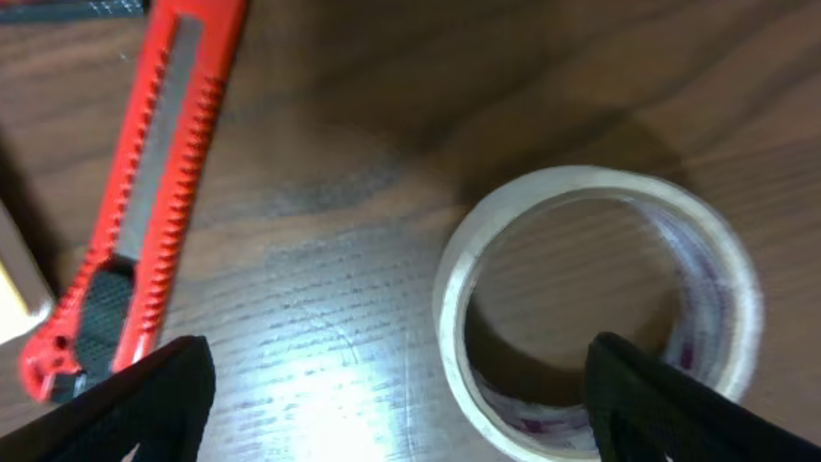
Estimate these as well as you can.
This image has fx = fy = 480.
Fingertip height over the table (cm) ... 6.0
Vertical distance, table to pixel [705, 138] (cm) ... 0.0
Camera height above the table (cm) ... 15.0
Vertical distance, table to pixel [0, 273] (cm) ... 1.7
